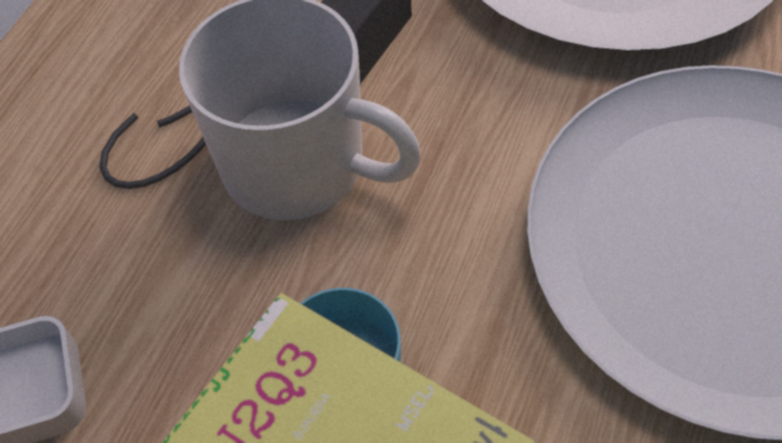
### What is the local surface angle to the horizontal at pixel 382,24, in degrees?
90°

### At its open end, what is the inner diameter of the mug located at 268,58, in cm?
8.0 cm

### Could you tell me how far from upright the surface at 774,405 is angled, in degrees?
72°

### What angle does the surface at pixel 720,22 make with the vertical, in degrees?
65°

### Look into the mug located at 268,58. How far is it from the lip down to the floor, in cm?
7.5 cm

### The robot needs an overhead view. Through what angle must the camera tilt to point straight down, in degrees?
32°

